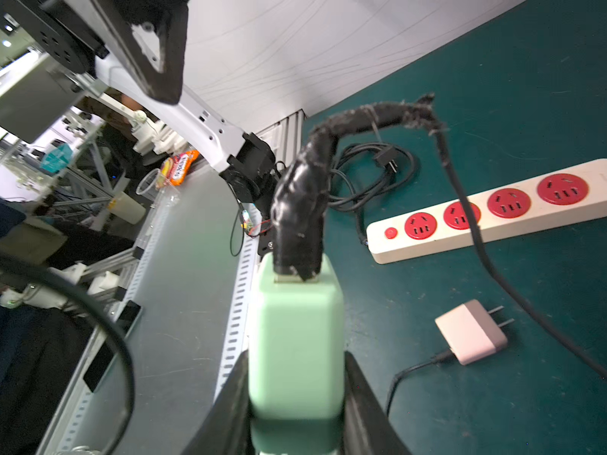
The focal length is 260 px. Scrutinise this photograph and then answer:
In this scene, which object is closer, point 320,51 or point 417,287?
point 417,287

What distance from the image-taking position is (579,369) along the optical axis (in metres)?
0.229

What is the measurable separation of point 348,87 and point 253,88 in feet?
0.795

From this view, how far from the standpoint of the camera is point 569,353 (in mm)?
237

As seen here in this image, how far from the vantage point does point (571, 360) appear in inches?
9.21

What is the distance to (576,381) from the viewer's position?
0.226m

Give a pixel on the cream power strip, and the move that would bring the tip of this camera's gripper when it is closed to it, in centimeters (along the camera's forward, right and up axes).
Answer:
(502, 208), offset (19.9, 22.4, 6.8)

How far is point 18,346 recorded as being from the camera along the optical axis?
0.652m

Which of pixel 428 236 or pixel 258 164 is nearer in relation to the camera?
pixel 428 236

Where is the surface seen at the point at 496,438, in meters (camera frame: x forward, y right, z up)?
(0.229, 0.163, -0.168)

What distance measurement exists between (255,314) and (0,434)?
0.982 m

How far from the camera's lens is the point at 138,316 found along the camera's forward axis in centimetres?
55.3

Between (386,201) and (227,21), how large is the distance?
19.91 inches

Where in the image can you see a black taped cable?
(305, 196)

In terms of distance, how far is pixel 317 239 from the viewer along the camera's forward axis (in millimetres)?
72

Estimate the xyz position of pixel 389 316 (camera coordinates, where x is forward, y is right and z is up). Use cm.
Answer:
(31.9, 10.4, -10.0)

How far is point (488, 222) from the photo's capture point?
0.967 ft

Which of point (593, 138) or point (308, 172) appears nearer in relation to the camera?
point (308, 172)

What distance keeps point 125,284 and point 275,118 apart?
58.3 cm
